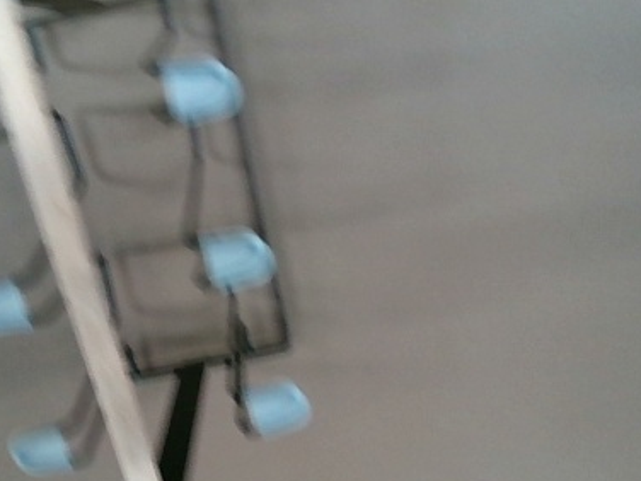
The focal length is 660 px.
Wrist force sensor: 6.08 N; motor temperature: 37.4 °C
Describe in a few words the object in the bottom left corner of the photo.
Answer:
A light blue rounded piece
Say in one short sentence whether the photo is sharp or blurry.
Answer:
The photo is blurry.
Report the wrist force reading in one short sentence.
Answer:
The wrist force reading is 6.08 N.
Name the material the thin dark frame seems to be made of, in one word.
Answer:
Metal
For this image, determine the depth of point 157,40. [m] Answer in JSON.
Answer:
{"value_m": 0.379}
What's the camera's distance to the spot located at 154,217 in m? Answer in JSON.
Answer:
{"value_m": 0.407}
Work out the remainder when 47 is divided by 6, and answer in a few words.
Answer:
The remainder is 5
